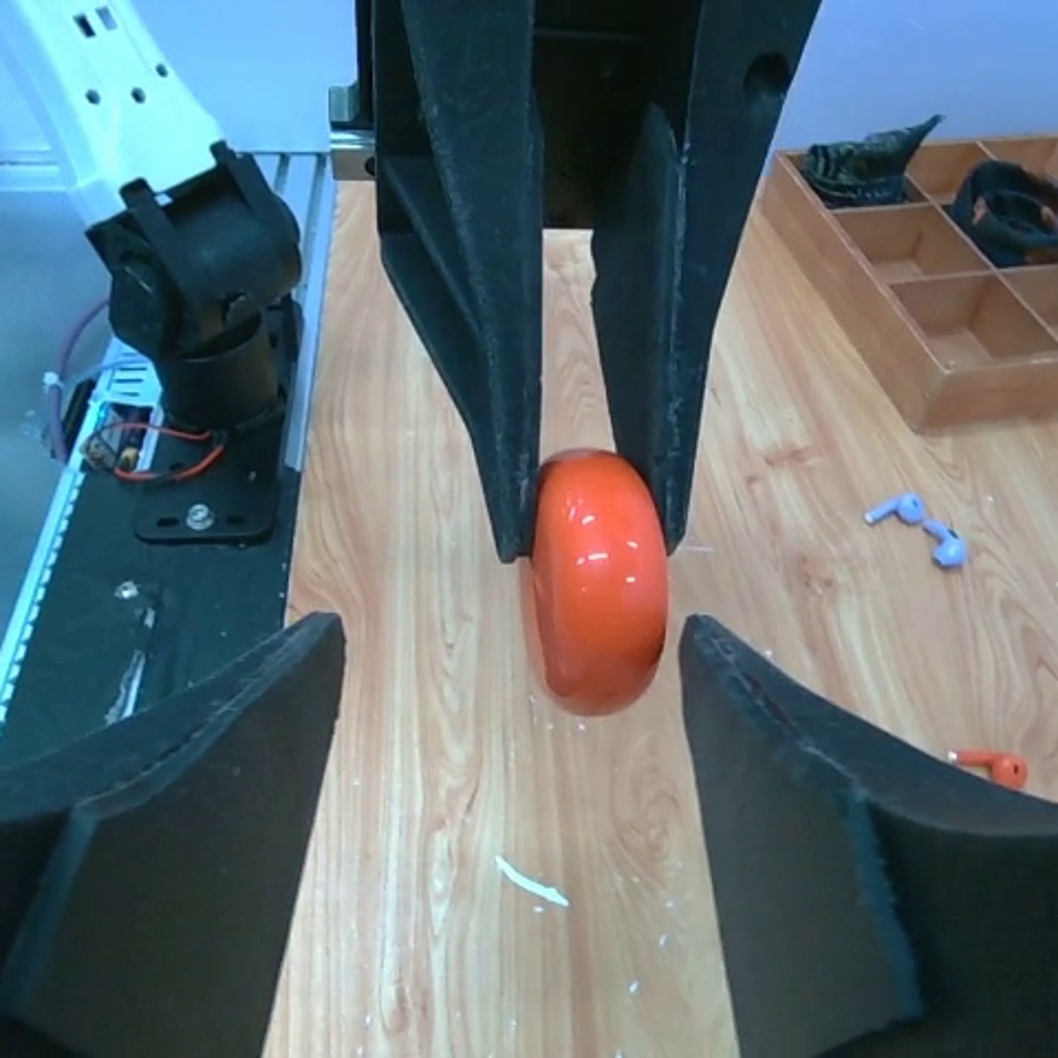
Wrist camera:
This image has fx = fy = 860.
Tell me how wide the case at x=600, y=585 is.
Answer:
Approx. 25 millimeters
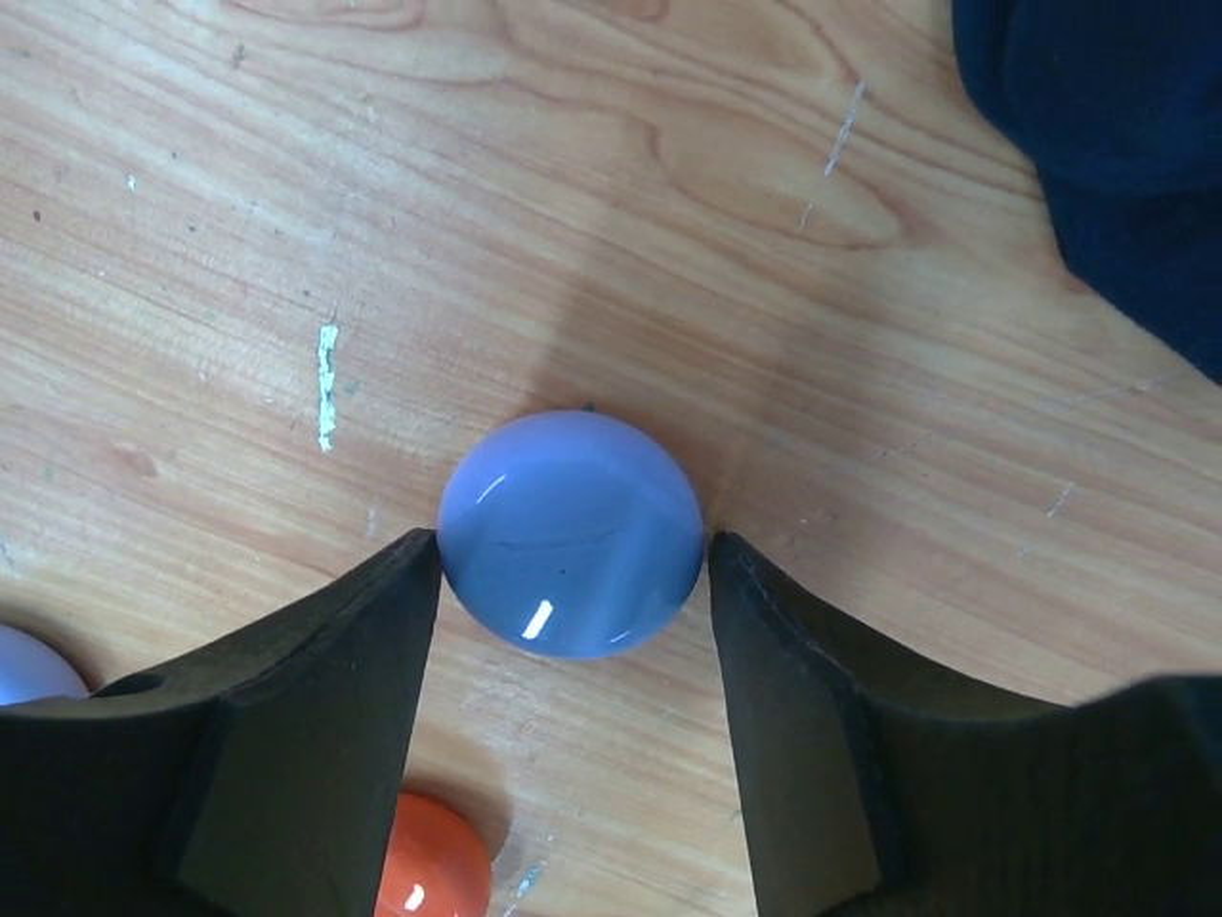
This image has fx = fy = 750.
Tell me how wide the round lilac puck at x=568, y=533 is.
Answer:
Approx. 47 millimeters
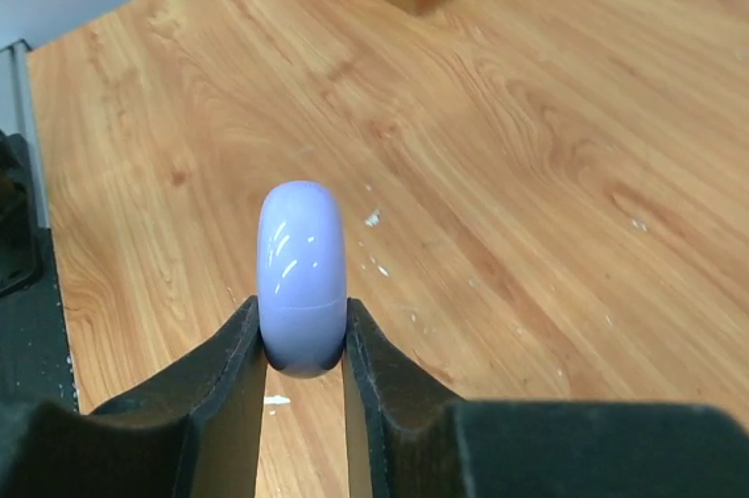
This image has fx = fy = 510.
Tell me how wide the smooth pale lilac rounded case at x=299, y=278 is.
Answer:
Approx. 20 millimeters
